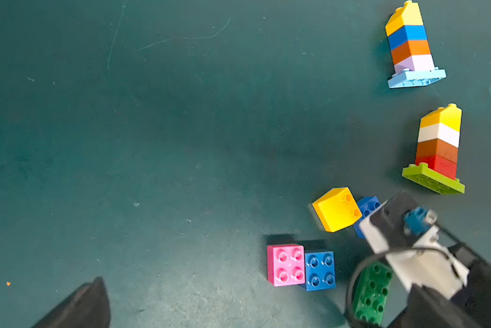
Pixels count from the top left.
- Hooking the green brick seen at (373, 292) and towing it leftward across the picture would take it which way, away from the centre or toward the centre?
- Toward the centre
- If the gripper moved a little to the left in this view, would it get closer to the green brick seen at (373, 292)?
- No
